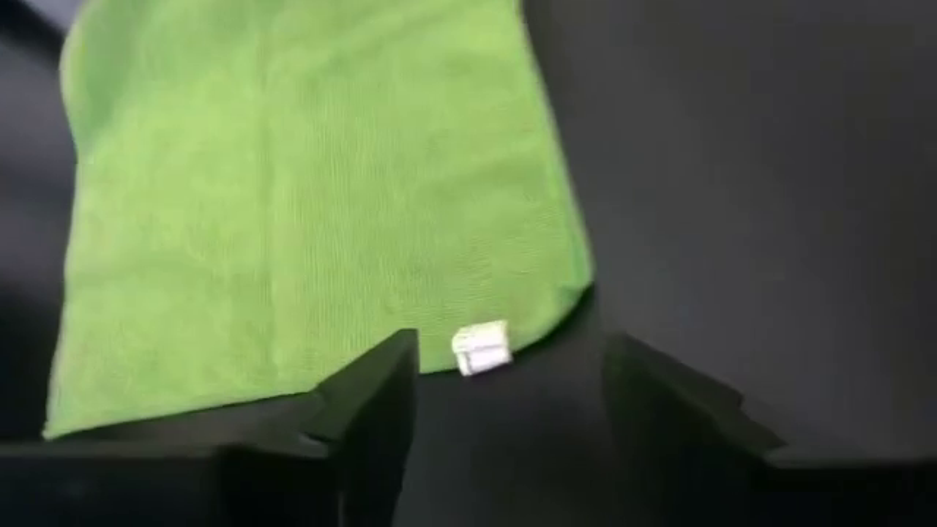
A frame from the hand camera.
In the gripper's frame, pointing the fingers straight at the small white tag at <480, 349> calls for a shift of 0.6 cm left and 4.7 cm down.
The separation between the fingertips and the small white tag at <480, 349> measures 9.2 cm.
